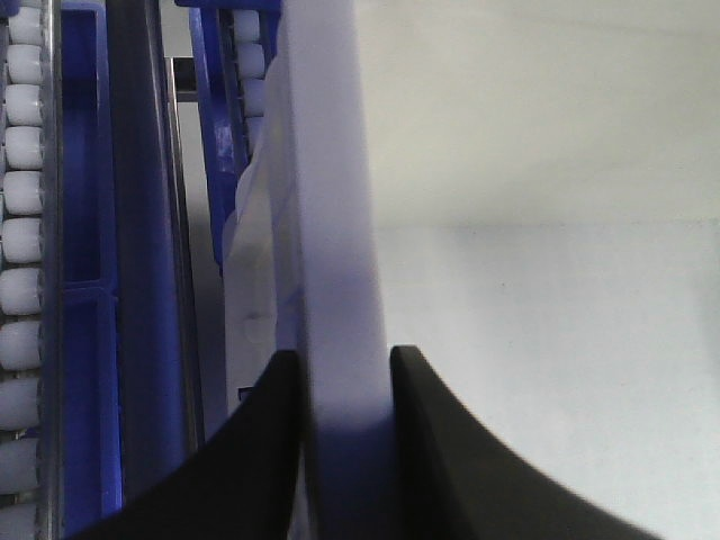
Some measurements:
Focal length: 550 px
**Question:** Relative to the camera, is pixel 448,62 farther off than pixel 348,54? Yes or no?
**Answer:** Yes

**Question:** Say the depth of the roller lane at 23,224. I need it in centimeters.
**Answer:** 34.6 cm

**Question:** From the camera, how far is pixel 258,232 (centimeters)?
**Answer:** 21.8 cm

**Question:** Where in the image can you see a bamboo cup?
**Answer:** I don't see a bamboo cup.

